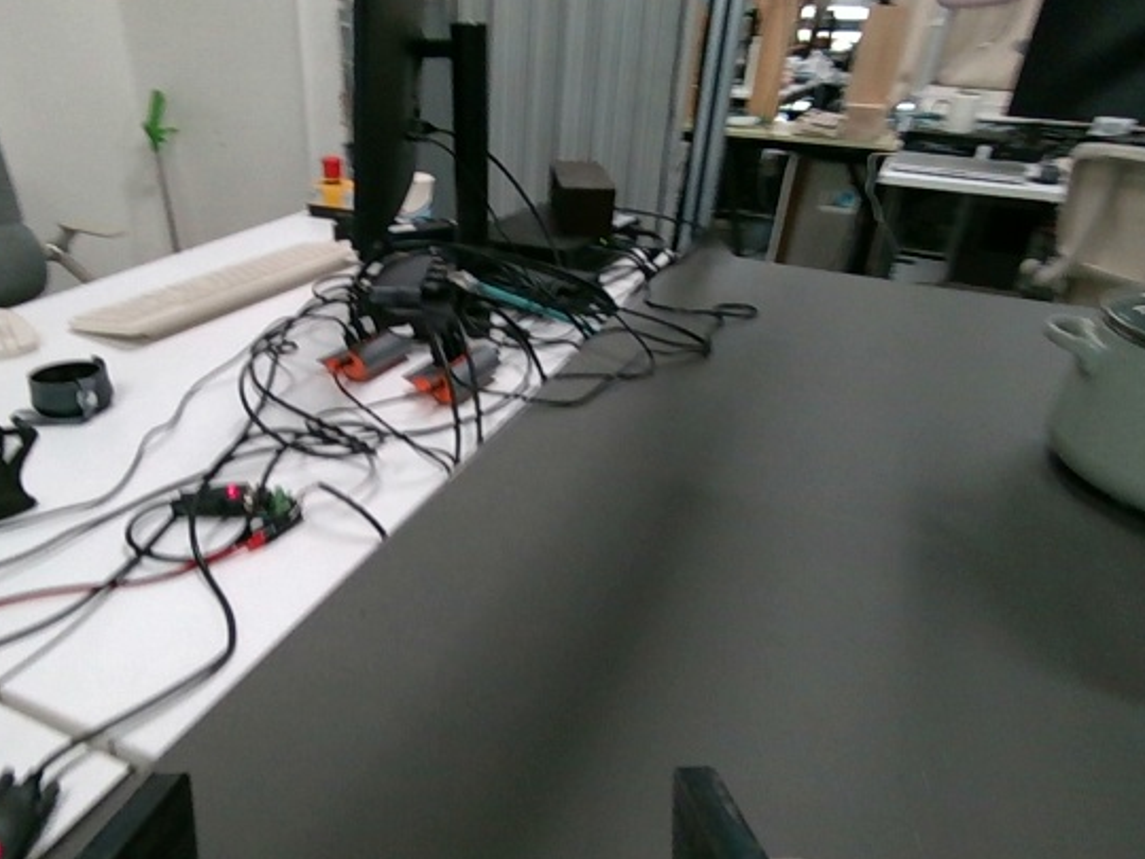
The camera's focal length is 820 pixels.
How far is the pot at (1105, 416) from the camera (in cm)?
68.8
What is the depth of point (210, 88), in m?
2.27
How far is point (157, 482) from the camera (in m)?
0.69
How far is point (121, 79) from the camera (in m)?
2.33
